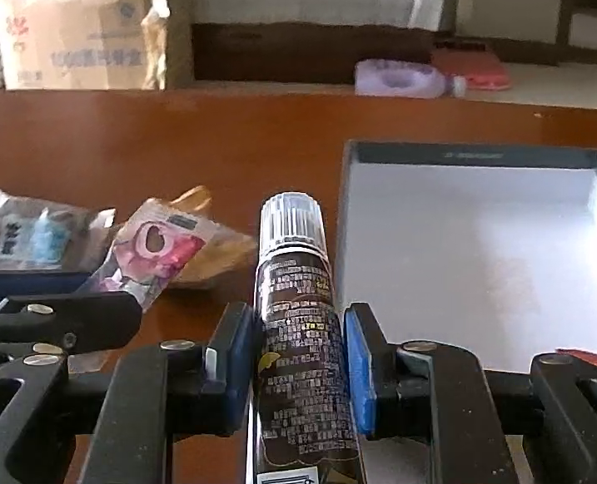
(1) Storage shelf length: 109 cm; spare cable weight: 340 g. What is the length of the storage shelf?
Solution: The storage shelf is 109 cm long.
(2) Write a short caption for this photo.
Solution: A robot gripper holds a dark bottle with printed text above a brown table.
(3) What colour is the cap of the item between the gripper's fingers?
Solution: White or light grey
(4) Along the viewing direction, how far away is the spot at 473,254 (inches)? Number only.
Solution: 13.6
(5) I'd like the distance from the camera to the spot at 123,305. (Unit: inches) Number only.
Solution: 7.5
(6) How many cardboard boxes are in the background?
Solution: There is one cardboard box in the background.
